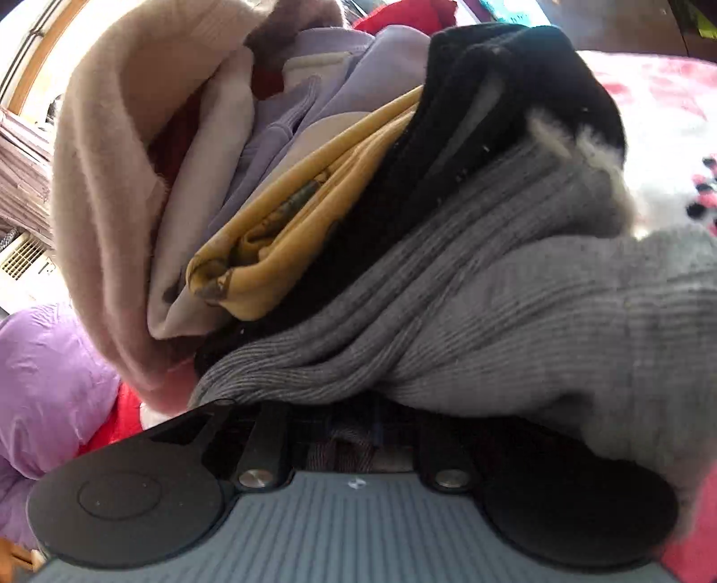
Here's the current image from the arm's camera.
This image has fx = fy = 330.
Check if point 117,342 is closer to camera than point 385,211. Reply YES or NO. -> NO
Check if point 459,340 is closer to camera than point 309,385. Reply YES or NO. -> YES
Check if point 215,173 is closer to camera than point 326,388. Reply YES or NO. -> NO
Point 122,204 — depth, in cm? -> Looking through the camera, point 122,204 is about 7.8 centimetres away.
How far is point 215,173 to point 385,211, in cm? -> The straight-line distance between point 215,173 and point 385,211 is 6.6 centimetres.
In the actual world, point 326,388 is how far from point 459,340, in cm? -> The actual distance between point 326,388 and point 459,340 is close to 3.6 centimetres.
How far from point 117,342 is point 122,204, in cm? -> Going straight from point 122,204 to point 117,342 covers 7.4 centimetres.
